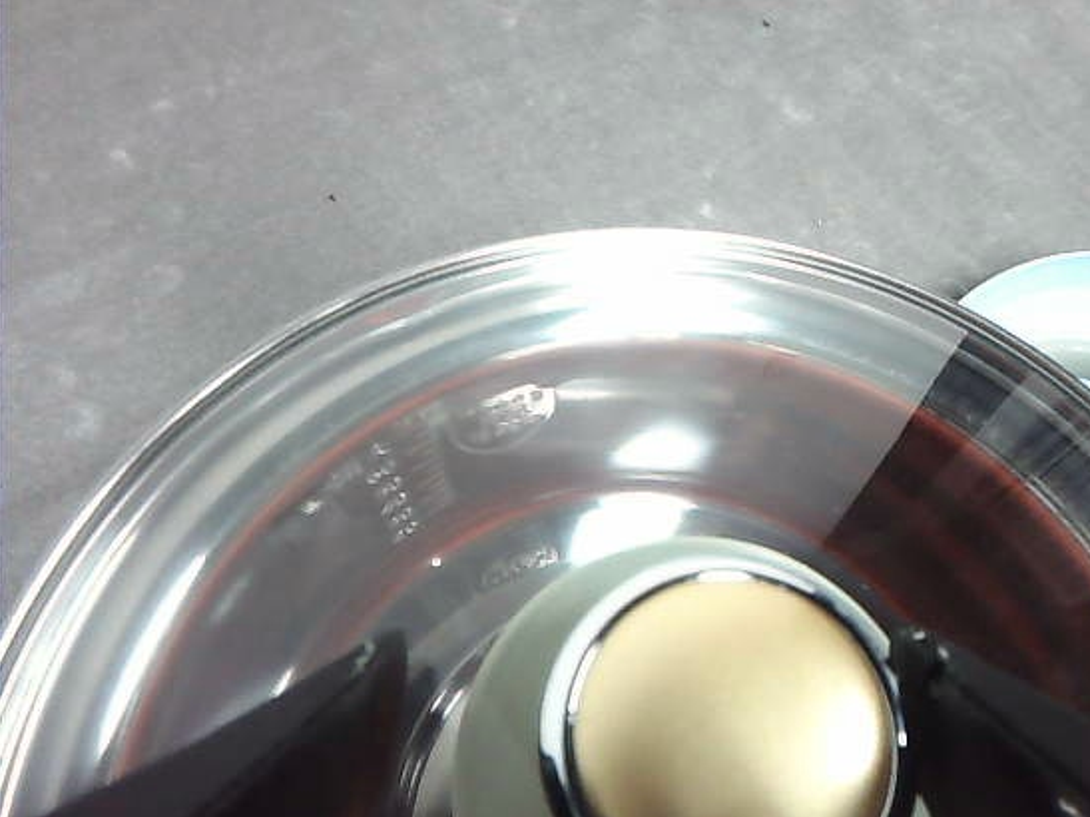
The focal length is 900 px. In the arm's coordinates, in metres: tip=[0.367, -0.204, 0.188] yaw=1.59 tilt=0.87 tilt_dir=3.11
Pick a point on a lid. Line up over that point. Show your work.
Lid: pixel (527, 411)
Going straight down, the gripper lands at: (650, 656)
Error right in the image ~ -0.026 m
Error up in the image ~ 0.080 m
Image right, in the arm's axes = (cos(yaw), sin(yaw)) = (cos(1.59), sin(1.59)) = (-0.019, 1.000)
Image up, in the arm's axes = (-sin(yaw), cos(yaw)) = (-1.000, -0.019)
Move = error right * image right + error up * image up = -0.026 * (-0.019, 1.000) + 0.080 * (-1.000, -0.019) = (-0.080, -0.028) m
New position = tip + move = (0.367, -0.204) + (-0.080, -0.028) = (0.287, -0.232) m
Length of the move = sqrt((-0.080)**2 + (-0.028)**2) = 0.085 m
Lined up to begin with (within 0.02 m)? 0.085 >= 0.02, so no
